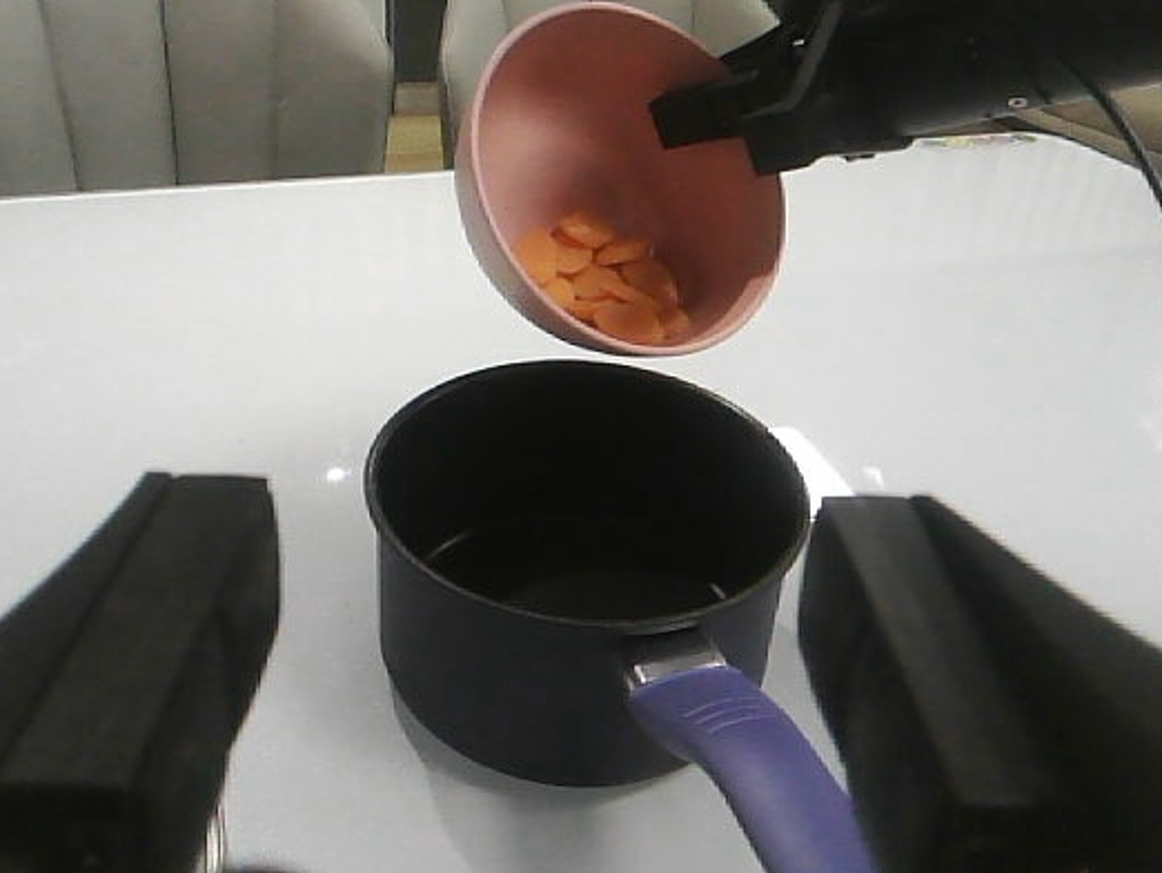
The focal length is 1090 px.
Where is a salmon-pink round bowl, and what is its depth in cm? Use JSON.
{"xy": [557, 139], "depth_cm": 42.9}
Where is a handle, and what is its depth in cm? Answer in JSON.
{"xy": [706, 715], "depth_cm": 31.4}
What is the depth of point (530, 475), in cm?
50.2
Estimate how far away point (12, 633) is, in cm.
9.1
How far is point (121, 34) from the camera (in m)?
1.224
